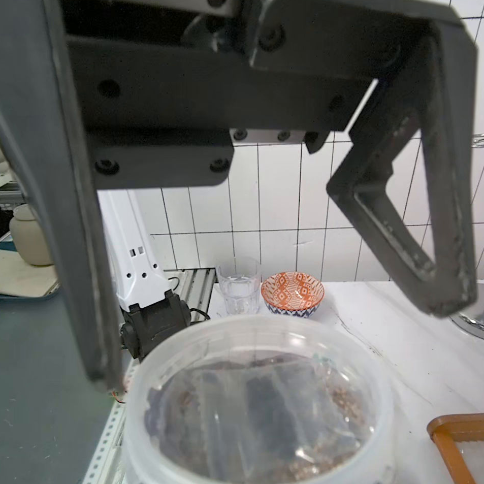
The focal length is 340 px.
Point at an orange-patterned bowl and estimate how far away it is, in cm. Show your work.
Pixel: (291, 292)
Opposite edges: (260, 288), (322, 298)
Span in pixels = sqrt((322 - 260)**2 + (298 - 288)**2) = 63 px
Actual span ~ 12.0 cm
Distance from the camera = focal length * actual span / span in pixels = 340 * 12.0 / 63 = 64.8 cm
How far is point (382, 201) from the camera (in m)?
0.125
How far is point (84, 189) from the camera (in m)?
0.067
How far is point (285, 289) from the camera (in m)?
0.676
